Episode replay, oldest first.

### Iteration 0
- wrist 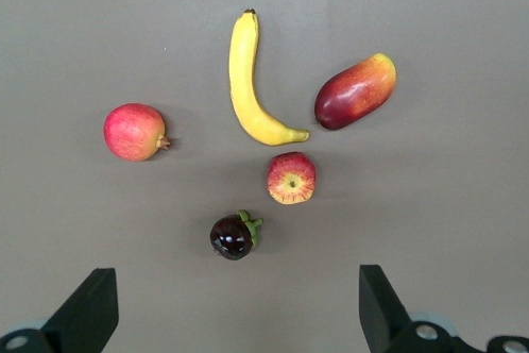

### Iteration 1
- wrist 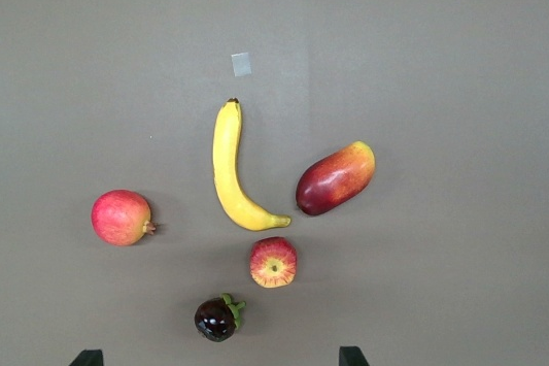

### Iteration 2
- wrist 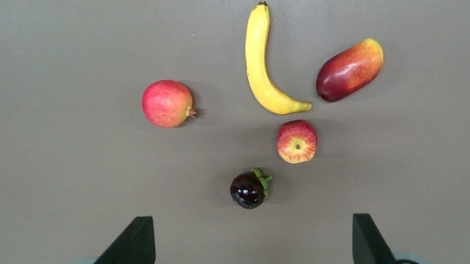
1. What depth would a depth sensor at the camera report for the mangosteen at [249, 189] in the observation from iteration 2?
~544 mm
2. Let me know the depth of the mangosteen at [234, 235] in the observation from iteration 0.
~547 mm
